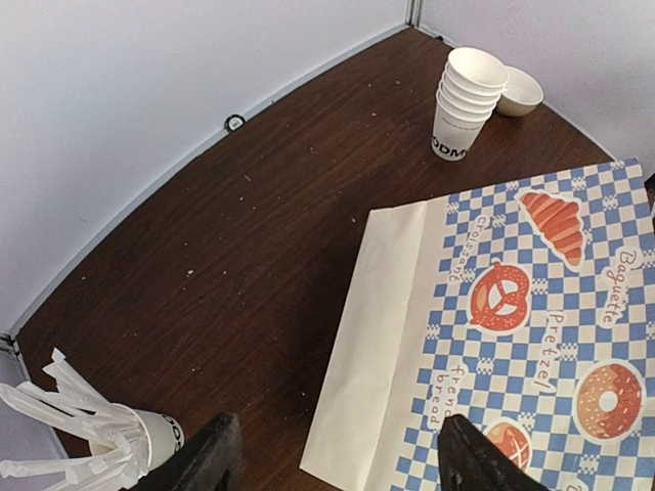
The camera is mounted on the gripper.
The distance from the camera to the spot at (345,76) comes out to 0.635 m.
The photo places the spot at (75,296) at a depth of 0.462 m.
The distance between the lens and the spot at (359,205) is 0.510 m.
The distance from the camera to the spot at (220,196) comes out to 0.525 m.
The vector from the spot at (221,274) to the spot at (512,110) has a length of 0.583 m.
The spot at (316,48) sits 0.623 m from the camera.
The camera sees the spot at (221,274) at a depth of 0.472 m.
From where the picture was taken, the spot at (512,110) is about 0.552 m away.
